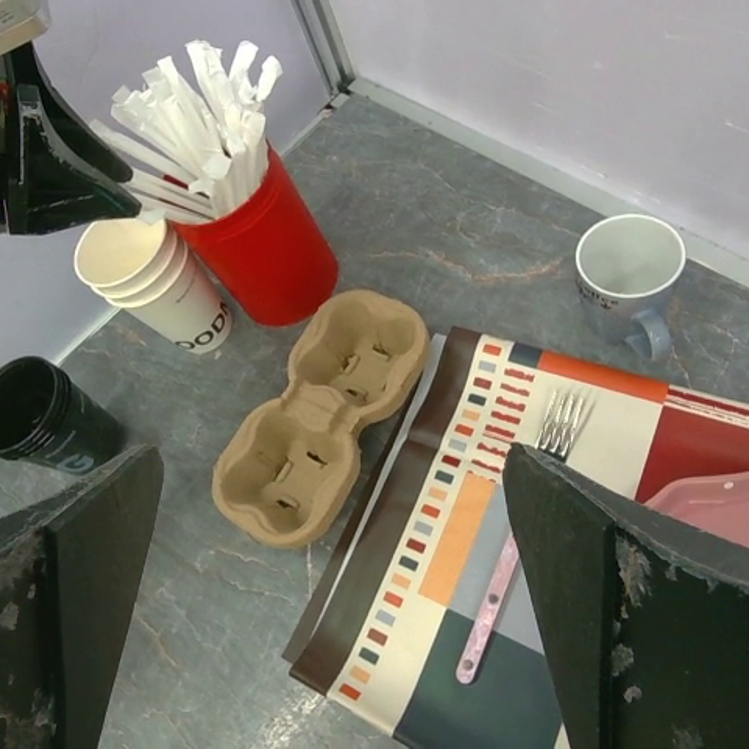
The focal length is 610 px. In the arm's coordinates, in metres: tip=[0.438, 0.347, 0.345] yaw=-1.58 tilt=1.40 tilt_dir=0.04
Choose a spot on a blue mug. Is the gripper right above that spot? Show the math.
Blue mug: at (629, 256)
Where the gripper would land: (475, 631)
Gap right in the picture ~ 0.146 m
Gap up in the picture ~ 0.234 m
Picture right, in the arm's axes = (cos(yaw), sin(yaw)) = (cos(-1.58), sin(-1.58)) = (-0.009, -1.000)
Picture up, in the arm's axes = (-sin(yaw), cos(yaw)) = (1.000, -0.009)
Move = gap right * picture right + gap up * picture up = 0.146 * (-0.009, -1.000) + 0.234 * (1.000, -0.009) = (0.233, -0.148) m
New position = tip + move = (0.438, 0.347) + (0.233, -0.148) = (0.671, 0.199) m
Distance to move = sqrt(0.233**2 + (-0.148)**2) = 0.276 m
Lined up (within 0.02 m)? 0.276 >= 0.02, so no
